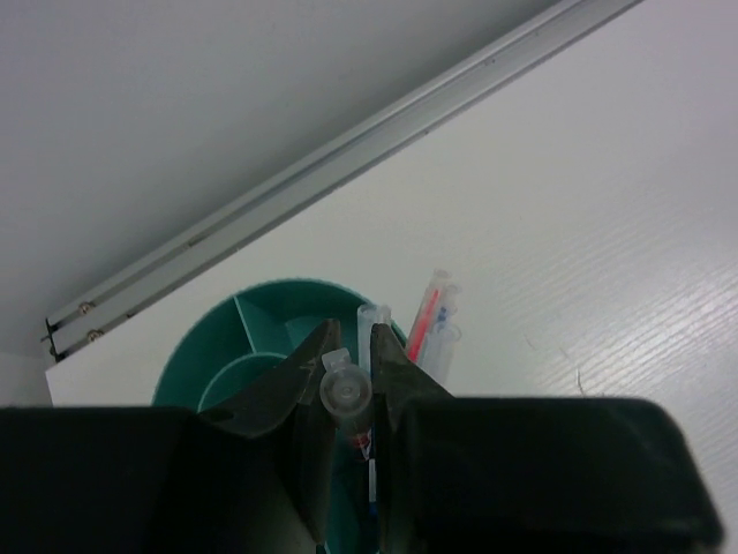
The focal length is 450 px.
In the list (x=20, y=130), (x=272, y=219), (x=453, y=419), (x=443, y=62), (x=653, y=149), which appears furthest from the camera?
(x=443, y=62)

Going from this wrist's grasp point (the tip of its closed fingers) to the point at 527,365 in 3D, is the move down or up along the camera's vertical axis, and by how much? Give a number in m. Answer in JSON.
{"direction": "down", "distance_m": 0.037}

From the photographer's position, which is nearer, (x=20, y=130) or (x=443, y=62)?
(x=20, y=130)

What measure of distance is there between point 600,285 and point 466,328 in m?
0.093

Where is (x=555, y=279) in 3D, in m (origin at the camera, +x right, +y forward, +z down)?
(0.125, 0.306, -0.002)

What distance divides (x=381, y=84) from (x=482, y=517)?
1.353 ft

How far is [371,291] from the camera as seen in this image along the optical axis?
13.05 inches

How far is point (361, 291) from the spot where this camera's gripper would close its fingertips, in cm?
18.4

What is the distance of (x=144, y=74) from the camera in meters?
0.290

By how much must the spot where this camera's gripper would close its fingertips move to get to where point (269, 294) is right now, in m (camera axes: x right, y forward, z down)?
(-0.054, 0.112, -0.010)

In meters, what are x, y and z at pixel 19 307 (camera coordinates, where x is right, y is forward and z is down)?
(-0.318, 0.401, 0.022)

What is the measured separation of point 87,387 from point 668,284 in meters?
0.434

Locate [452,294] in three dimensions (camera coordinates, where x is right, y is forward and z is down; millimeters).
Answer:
(57, 318, 8)

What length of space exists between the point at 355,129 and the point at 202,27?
0.481ft

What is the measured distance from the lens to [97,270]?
0.409 m

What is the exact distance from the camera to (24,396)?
43.9 cm

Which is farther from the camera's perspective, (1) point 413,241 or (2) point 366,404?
(1) point 413,241

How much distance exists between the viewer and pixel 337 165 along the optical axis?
0.384 metres

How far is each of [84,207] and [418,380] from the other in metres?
0.356

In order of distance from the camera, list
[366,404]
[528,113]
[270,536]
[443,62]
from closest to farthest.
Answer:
[270,536], [366,404], [528,113], [443,62]

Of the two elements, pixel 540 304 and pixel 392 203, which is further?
pixel 392 203

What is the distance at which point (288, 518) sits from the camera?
0.225 ft

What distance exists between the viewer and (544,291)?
1.002 ft

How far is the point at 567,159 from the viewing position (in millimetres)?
329

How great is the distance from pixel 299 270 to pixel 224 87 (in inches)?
5.68

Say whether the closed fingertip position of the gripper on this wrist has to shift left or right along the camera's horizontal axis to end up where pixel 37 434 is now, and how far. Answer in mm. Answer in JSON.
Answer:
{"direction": "left", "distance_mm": 19}

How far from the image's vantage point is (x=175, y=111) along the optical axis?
12.71 inches
